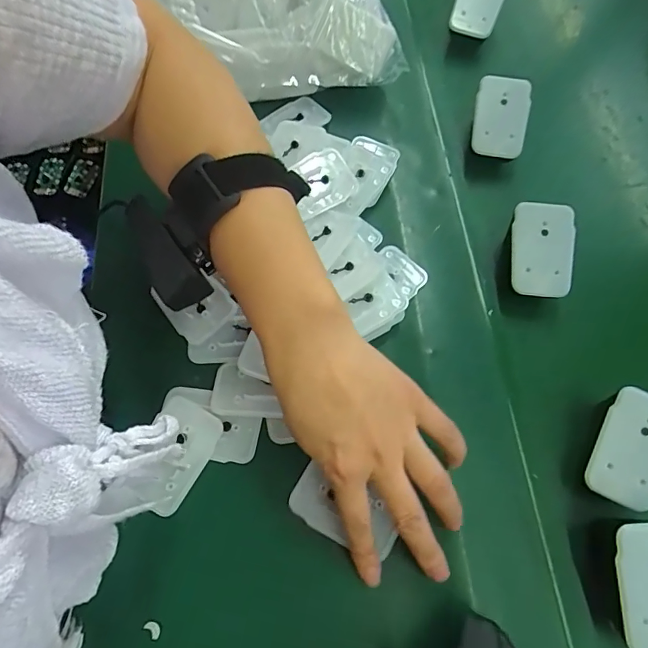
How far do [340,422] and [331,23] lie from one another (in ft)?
1.041

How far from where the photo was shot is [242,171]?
27.3 cm

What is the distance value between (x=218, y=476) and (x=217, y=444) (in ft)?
0.068

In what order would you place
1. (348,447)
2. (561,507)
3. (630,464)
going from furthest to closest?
(561,507), (630,464), (348,447)

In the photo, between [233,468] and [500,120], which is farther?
[500,120]

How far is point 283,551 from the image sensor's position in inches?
11.24

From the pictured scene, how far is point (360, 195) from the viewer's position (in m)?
0.361

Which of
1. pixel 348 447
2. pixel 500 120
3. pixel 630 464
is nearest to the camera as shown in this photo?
pixel 348 447

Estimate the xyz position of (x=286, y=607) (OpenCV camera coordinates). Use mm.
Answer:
(-23, 172, 276)

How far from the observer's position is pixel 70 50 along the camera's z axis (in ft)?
0.676

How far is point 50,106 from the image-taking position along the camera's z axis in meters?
0.216

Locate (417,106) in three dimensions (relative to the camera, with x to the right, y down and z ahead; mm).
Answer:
(80, -186, 389)

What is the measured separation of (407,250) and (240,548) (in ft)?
0.792

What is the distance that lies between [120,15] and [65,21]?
0.099 ft

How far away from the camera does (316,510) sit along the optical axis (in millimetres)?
289

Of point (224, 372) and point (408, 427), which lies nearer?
point (408, 427)

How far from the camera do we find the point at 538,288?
0.324 metres

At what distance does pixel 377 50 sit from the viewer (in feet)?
1.242

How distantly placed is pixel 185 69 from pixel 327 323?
16.4 cm

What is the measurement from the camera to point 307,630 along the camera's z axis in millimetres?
272

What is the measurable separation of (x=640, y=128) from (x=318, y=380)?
40.0 centimetres

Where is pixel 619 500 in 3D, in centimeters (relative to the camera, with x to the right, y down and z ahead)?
(17.9, 10.7, 27.6)
